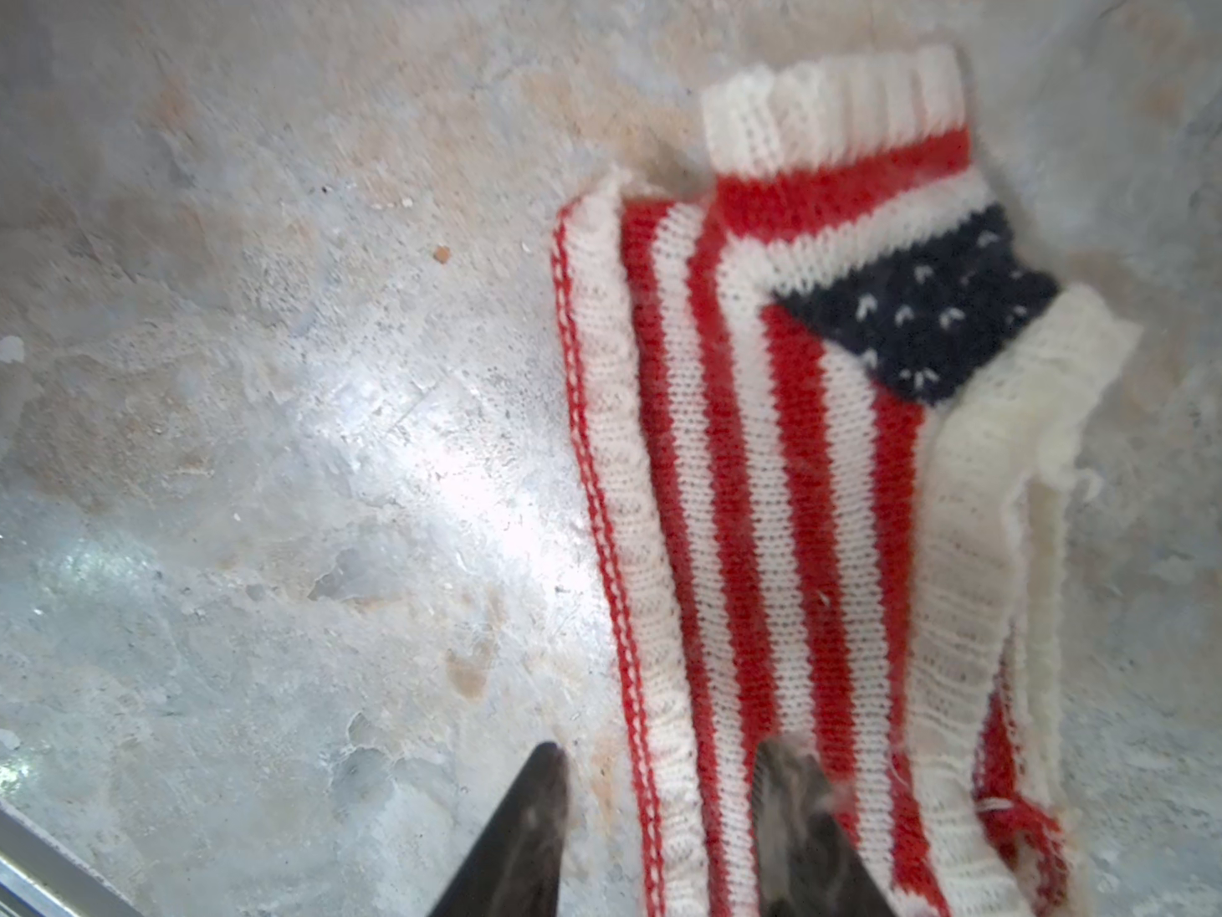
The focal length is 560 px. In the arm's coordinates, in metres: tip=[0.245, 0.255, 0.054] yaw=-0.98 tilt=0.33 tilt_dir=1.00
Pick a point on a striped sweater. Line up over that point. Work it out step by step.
Striped sweater: pixel (788, 451)
Spot straight below the gripper: (663, 663)
Error right in the image ≈ 0.025 m
Error up in the image ≈ 0.047 m
Image right, in the arm's axes = (cos(yaw), sin(yaw)) = (cos(-0.98), sin(-0.98)) = (0.557, -0.830)
Image up, in the arm's axes = (-sin(yaw), cos(yaw)) = (0.830, 0.557)
Move = error right × image right + error up × image up = 0.025 × (0.557, -0.830) + 0.047 × (0.830, 0.557) = (0.053, 0.005) m
Target = tip + move = (0.245, 0.255) + (0.053, 0.005) = (0.298, 0.260) m
Length of the move = √(0.053² + 0.005²) = 0.053 m
Lined up already (within 0.02 m)? 0.053 ≥ 0.02, so no
